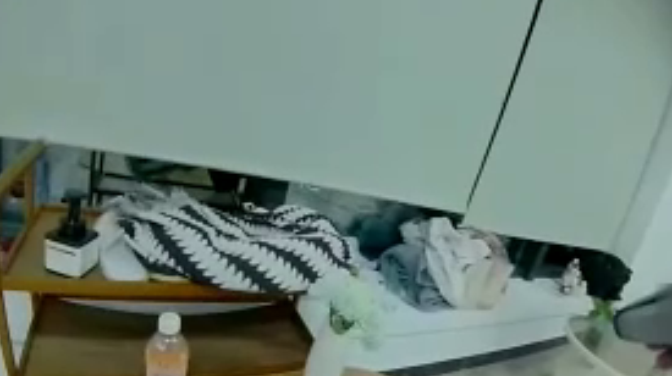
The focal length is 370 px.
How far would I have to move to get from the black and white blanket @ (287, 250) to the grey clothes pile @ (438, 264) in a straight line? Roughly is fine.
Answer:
roughly 911 mm
